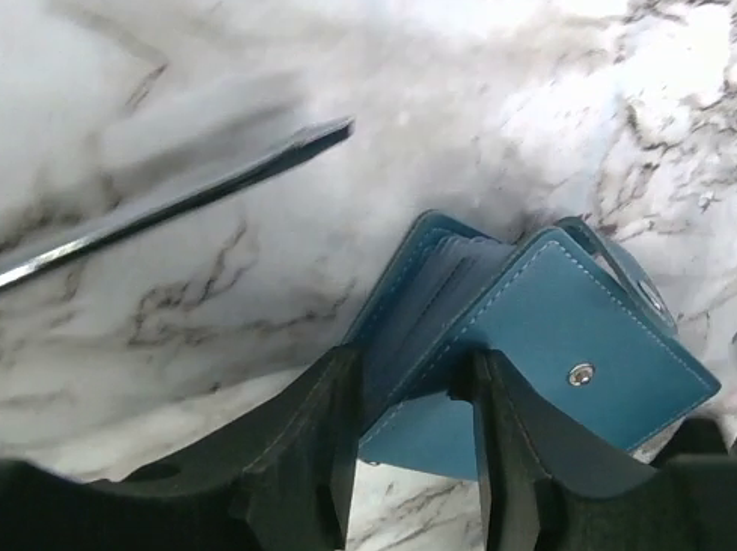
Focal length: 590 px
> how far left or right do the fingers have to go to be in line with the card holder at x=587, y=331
Should be 4.4 centimetres right.
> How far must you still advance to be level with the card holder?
0.9 centimetres along the approach axis.
